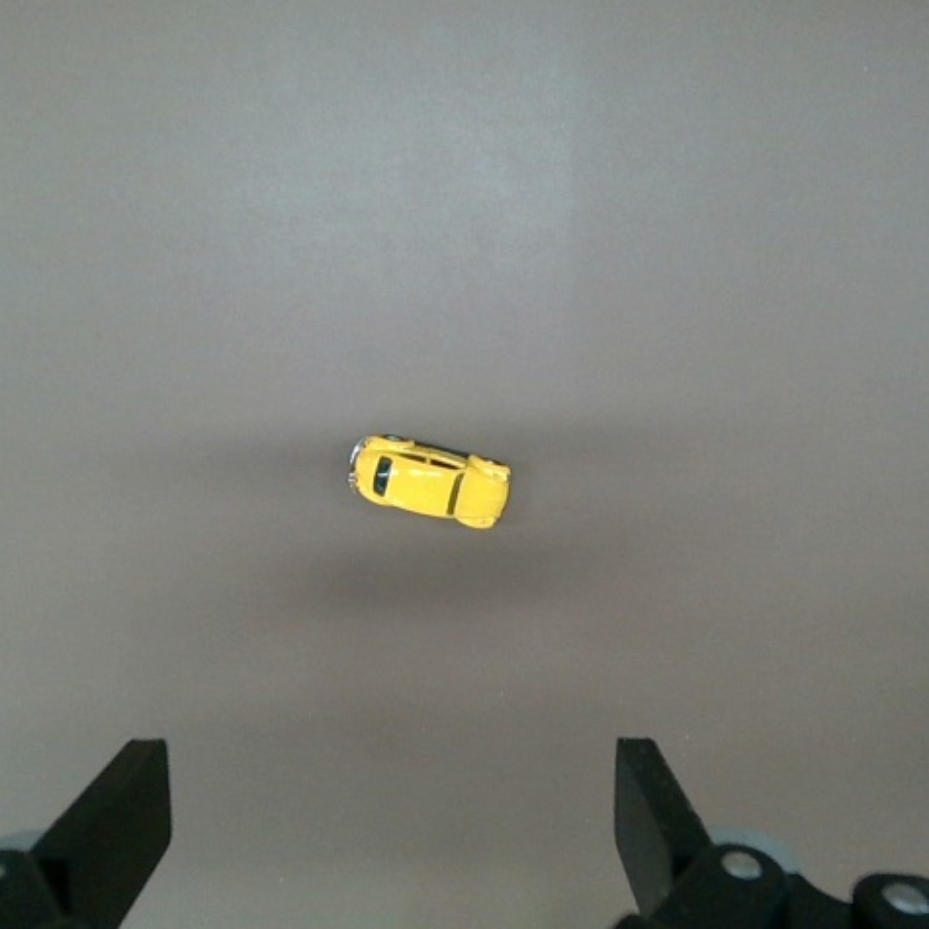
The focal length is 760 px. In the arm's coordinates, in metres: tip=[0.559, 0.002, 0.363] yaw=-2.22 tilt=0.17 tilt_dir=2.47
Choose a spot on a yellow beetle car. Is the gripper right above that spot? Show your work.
Yellow beetle car: at (417, 478)
Going straight down, the gripper lands at: (428, 421)
Gap right in the picture ≈ -0.007 m
Gap up in the picture ≈ -0.030 m
Picture right, in the arm's axes = (cos(yaw), sin(yaw)) = (cos(-2.22), sin(-2.22)) = (-0.605, -0.797)
Picture up, in the arm's axes = (-sin(yaw), cos(yaw)) = (0.797, -0.605)
Move = gap right · picture right + gap up · picture up = -0.007 · (-0.605, -0.797) + (-0.030) · (0.797, -0.605) = (-0.020, 0.024) m
New position = tip + move = (0.559, 0.002) + (-0.020, 0.024) = (0.539, 0.026) m
Distance to move = √((-0.020)² + 0.024²) = 0.031 m
Lined up (within 0.02 m)? 0.031 ≥ 0.02, so no
